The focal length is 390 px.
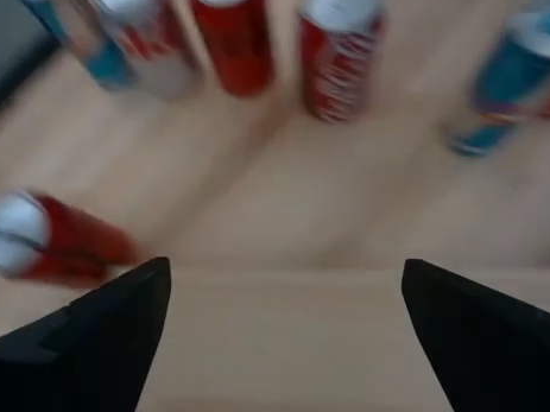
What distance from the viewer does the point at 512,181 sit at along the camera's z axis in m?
0.344

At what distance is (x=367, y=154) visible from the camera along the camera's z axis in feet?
1.195

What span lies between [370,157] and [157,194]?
0.207 m

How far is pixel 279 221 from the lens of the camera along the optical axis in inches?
13.91

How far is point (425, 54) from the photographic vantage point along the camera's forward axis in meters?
0.391

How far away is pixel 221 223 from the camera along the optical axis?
35.8cm

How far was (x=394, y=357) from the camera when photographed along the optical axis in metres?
0.272

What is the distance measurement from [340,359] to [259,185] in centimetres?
16.9

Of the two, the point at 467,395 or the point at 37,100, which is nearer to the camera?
the point at 467,395

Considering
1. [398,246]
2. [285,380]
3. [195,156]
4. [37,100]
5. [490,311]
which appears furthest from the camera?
[37,100]

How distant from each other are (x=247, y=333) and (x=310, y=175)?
0.157m

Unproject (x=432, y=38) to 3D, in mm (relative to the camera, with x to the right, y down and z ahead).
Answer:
(158, -168, 396)

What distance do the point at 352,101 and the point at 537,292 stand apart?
19.7 centimetres

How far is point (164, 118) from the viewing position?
1.309 feet

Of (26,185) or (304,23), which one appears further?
(26,185)

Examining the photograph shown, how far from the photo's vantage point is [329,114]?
349 millimetres

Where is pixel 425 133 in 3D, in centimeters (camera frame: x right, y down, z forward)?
(14.0, -6.7, 36.5)
